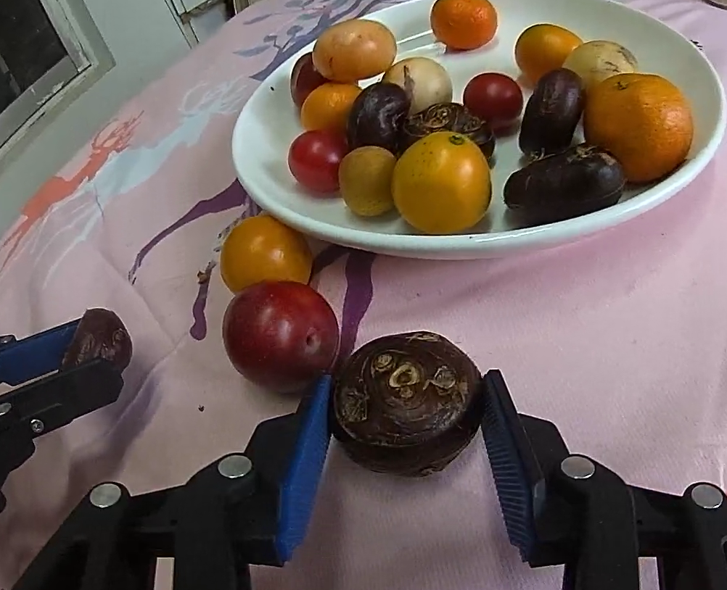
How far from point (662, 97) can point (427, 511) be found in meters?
0.161

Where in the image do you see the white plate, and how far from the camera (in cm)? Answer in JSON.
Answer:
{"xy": [681, 55], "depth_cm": 16.7}

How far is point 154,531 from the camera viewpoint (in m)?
0.067

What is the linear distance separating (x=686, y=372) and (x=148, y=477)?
0.641 feet

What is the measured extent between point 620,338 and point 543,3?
248 mm

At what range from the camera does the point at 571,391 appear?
0.411 feet

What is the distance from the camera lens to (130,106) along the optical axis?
44.0 centimetres

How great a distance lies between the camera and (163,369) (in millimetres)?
184

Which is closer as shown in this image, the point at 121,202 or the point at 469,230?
the point at 469,230

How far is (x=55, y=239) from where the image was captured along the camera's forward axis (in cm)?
29.2

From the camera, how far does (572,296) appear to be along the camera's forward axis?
0.475 feet

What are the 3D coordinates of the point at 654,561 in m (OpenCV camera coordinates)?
(0.072, 0.071, 0.082)

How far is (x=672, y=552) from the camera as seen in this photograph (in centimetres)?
5.8

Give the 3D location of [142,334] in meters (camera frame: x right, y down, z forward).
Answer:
(-0.110, 0.021, 0.202)

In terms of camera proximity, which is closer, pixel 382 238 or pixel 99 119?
pixel 382 238

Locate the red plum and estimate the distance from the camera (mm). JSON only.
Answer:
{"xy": [279, 336], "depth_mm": 136}

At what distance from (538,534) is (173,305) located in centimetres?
19.2

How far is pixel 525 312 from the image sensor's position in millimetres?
148

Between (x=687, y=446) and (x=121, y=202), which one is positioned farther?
(x=121, y=202)
